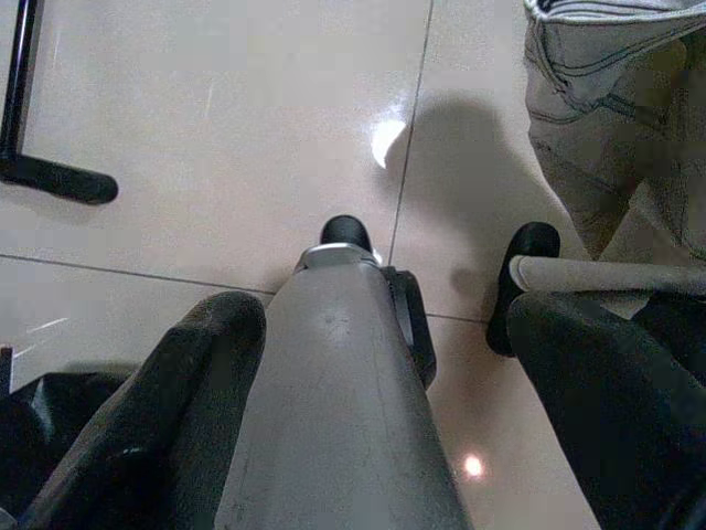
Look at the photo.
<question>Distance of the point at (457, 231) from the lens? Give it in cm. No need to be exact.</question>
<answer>61 centimetres</answer>
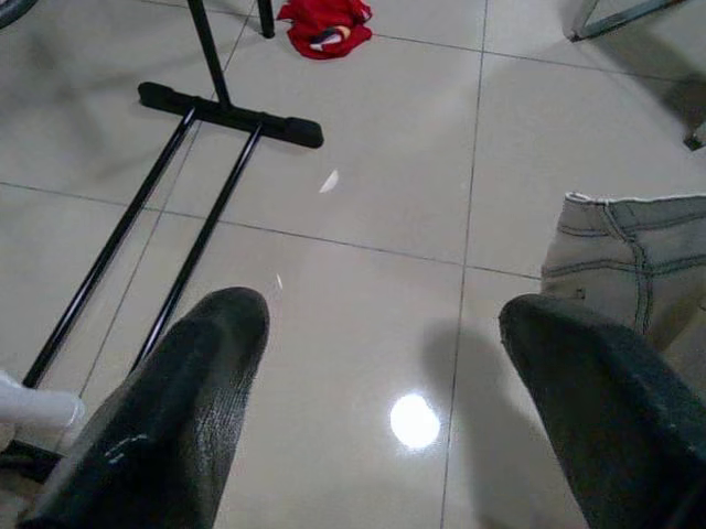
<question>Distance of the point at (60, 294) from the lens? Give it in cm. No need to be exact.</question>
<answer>76 centimetres</answer>
